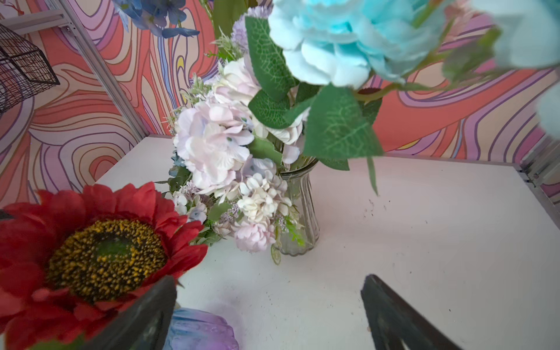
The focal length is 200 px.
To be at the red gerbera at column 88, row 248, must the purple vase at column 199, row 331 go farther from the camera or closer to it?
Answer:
closer
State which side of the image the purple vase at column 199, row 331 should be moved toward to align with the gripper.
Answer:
right
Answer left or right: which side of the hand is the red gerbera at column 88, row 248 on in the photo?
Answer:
left
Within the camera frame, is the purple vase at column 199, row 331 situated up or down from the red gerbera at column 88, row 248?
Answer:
down
